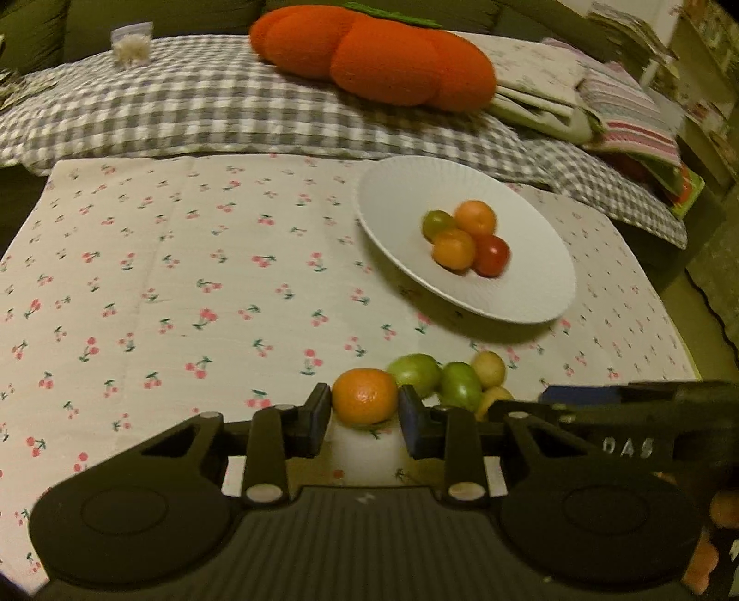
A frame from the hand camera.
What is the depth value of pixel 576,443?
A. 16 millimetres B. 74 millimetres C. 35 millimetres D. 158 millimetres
B
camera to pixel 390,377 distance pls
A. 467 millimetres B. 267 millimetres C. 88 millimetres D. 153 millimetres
D
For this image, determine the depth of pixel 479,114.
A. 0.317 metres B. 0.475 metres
B
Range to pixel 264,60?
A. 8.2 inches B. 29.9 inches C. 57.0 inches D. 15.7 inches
D
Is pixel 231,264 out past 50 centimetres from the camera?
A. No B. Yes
A
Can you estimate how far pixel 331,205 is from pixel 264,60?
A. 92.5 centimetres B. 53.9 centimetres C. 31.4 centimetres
C
